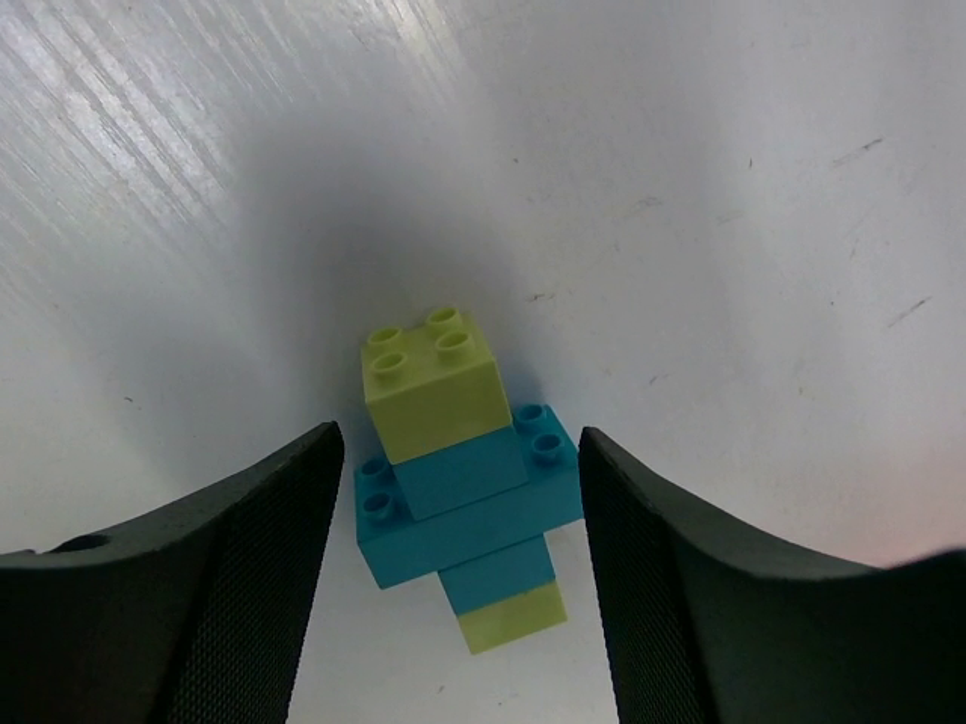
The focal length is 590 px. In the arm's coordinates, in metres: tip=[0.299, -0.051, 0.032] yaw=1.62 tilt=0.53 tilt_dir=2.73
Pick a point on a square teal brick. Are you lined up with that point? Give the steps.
Square teal brick: pixel (441, 481)
Where the gripper would land: (457, 435)
Offset right in the image ≈ -0.005 m
Offset up in the image ≈ -0.009 m
Image right, in the arm's axes = (cos(yaw), sin(yaw)) = (cos(1.62), sin(1.62)) = (-0.049, 0.999)
Image up, in the arm's axes = (-sin(yaw), cos(yaw)) = (-0.999, -0.049)
Move = offset right × image right + offset up × image up = -0.005 × (-0.049, 0.999) + (-0.009) × (-0.999, -0.049) = (0.009, -0.005) m
Goal = tip + move = (0.299, -0.051) + (0.009, -0.005) = (0.308, -0.056) m
Distance to move = √(0.009² + (-0.005)²) = 0.010 m
Lined up (within 0.02 m)? 0.010 < 0.02, so yes
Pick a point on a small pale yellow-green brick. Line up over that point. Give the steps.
Small pale yellow-green brick: pixel (532, 611)
Where the gripper would land: (457, 435)
Offset right in the image ≈ 0.020 m
Offset up in the image ≈ -0.060 m
Image right, in the arm's axes = (cos(yaw), sin(yaw)) = (cos(1.62), sin(1.62)) = (-0.049, 0.999)
Image up, in the arm's axes = (-sin(yaw), cos(yaw)) = (-0.999, -0.049)
Move = offset right × image right + offset up × image up = 0.020 × (-0.049, 0.999) + (-0.060) × (-0.999, -0.049) = (0.059, 0.023) m
Goal = tip + move = (0.299, -0.051) + (0.059, 0.023) = (0.358, -0.028) m
Distance to move = √(0.059² + 0.023²) = 0.063 m
Already lined up (within 0.02 m)? 0.063 ≥ 0.02, so no
